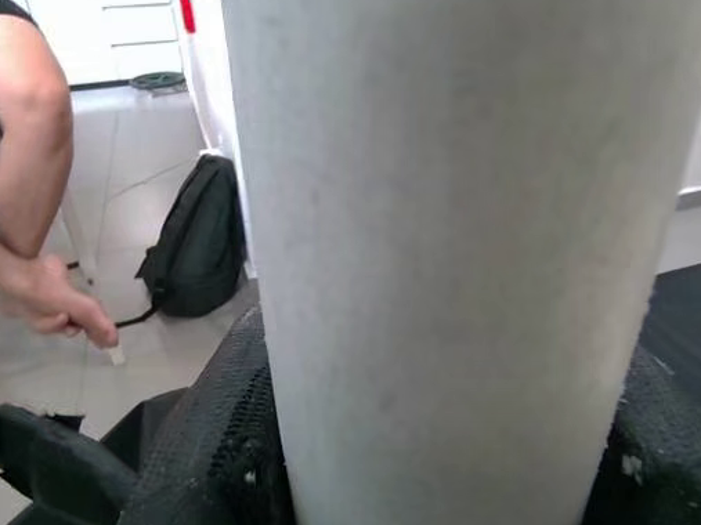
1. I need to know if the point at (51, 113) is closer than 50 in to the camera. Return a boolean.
True
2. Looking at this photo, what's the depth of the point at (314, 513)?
Approximately 62 mm.
